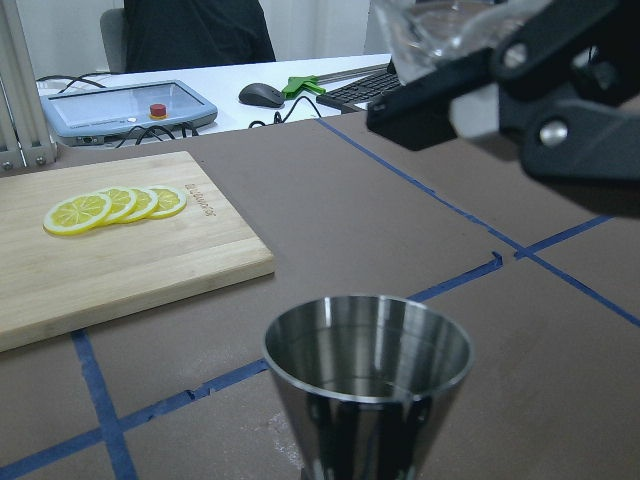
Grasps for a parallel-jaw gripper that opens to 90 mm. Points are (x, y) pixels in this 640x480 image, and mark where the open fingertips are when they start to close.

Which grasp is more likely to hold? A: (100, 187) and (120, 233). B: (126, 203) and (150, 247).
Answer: A

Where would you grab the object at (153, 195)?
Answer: [[85, 190], [100, 238]]

